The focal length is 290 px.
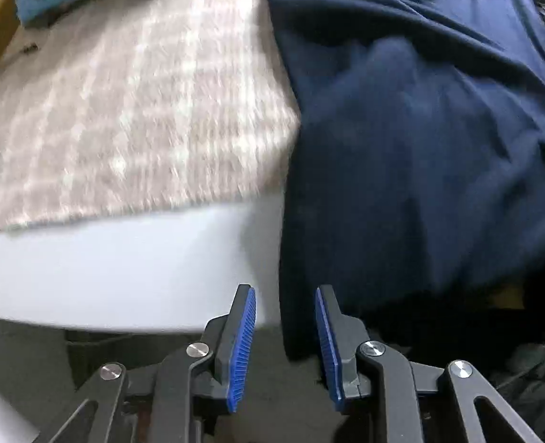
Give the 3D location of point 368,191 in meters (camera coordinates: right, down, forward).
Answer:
(0.049, -0.015, 0.143)

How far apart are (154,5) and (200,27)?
69 millimetres

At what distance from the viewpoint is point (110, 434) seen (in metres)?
0.046

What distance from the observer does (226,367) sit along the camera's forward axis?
0.237 feet

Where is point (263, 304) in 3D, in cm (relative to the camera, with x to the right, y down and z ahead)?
(-0.5, 4.6, 16.1)

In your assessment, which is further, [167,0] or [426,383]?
[167,0]

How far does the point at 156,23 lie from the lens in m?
0.209

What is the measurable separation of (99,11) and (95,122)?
0.532 feet

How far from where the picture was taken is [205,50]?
20.3 centimetres

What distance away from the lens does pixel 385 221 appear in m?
0.140

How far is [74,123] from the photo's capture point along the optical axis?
7.37 inches

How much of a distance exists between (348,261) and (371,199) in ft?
0.110

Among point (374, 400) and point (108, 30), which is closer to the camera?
point (374, 400)

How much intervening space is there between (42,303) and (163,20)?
10.06 inches

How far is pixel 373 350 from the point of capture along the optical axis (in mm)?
75

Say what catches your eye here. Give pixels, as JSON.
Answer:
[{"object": "navy garment", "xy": [423, 122]}, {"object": "bed", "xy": [100, 270]}]

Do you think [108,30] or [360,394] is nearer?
[360,394]

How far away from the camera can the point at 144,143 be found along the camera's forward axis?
18.5 cm
